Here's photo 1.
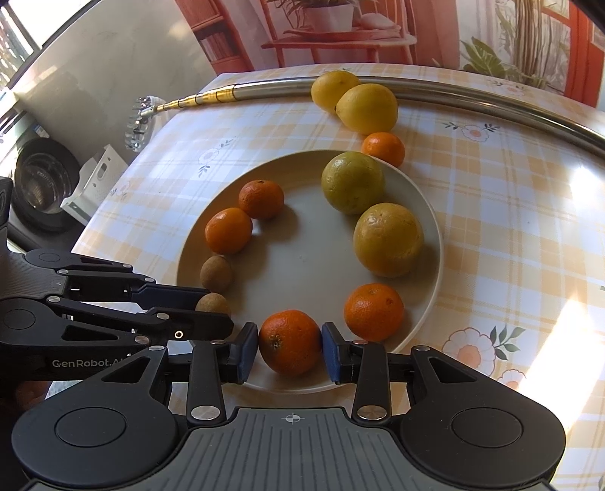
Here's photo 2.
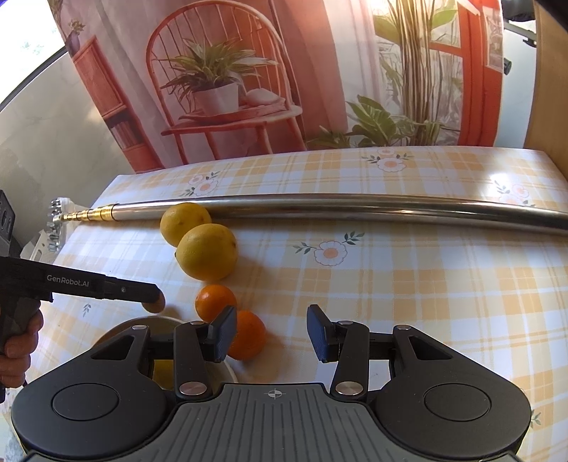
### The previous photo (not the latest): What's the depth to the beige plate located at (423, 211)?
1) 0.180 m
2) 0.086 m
1

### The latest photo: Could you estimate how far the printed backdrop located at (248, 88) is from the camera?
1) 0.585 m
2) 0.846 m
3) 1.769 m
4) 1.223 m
1

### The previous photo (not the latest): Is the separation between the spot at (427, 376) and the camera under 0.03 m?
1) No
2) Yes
1

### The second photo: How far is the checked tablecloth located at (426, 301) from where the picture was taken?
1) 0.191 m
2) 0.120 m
1

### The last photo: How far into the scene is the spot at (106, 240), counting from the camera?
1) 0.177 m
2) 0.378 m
2

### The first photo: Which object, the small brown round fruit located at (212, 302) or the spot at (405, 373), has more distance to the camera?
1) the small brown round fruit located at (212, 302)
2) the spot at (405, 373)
1

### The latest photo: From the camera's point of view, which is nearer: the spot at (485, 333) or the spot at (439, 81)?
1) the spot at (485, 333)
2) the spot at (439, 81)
1

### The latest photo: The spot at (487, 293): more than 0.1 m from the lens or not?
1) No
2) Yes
2

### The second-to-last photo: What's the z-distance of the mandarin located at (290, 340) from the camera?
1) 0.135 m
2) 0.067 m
1

